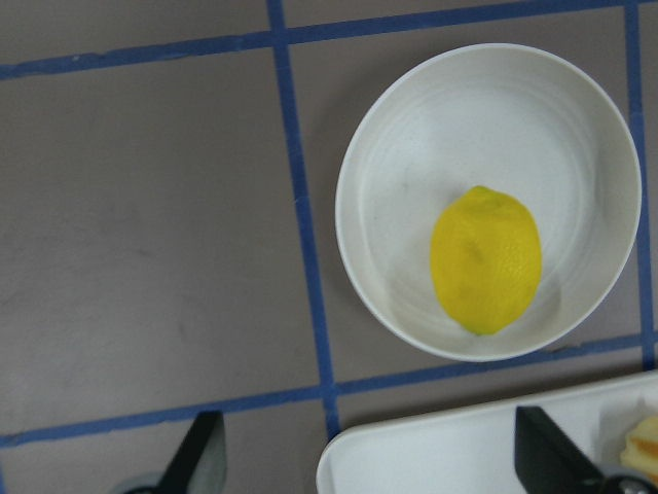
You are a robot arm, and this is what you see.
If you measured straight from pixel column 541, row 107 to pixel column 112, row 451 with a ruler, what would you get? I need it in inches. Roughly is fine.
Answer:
15 inches
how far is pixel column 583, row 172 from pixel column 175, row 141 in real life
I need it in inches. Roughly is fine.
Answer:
11 inches
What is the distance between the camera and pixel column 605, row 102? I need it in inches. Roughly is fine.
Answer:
12 inches
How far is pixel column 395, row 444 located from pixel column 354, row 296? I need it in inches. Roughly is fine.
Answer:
4 inches
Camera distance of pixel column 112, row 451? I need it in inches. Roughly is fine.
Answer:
13 inches
